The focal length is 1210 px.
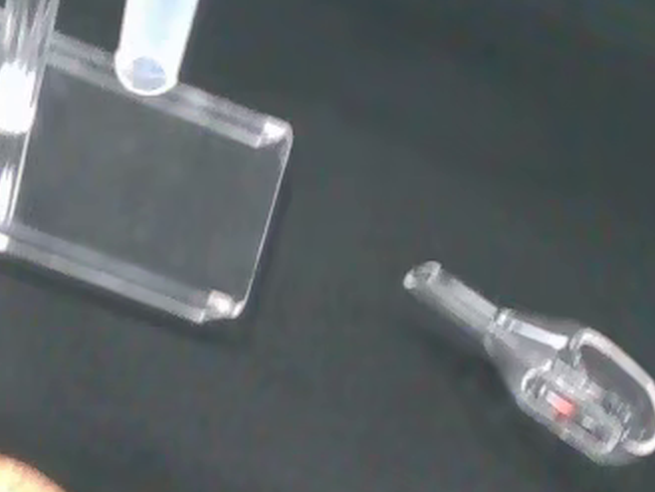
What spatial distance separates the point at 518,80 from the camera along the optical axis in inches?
22.05

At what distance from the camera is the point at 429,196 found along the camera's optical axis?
19.35 inches

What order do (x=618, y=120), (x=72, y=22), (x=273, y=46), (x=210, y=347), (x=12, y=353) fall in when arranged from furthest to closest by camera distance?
(x=618, y=120) → (x=273, y=46) → (x=72, y=22) → (x=210, y=347) → (x=12, y=353)

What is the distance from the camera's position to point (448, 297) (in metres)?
0.45

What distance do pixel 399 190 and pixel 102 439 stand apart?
17.3 cm

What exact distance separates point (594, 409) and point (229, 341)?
133 mm

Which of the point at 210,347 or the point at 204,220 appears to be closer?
the point at 210,347

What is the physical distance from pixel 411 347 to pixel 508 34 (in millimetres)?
203

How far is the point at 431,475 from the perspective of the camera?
0.41 m

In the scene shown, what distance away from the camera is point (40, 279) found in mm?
401

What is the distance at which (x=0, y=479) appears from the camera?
0.32m

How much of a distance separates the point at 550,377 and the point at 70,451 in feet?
0.56

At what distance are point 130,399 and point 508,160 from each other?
0.21m

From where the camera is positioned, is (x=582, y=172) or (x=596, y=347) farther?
(x=582, y=172)

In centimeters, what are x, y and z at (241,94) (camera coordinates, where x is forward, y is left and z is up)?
(49.1, 3.4, 6.1)

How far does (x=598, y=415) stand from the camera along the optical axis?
0.44m

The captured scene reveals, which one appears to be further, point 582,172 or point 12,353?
point 582,172

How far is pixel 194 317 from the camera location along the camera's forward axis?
16.23 inches

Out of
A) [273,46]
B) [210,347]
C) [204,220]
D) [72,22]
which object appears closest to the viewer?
[210,347]

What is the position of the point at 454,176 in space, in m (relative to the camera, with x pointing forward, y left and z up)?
(0.505, -0.053, 0.029)

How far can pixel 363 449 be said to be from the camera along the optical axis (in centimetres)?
40.4

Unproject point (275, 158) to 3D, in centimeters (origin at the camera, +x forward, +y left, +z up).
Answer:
(47.3, 2.0, 3.4)

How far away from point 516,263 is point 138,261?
15.5 cm
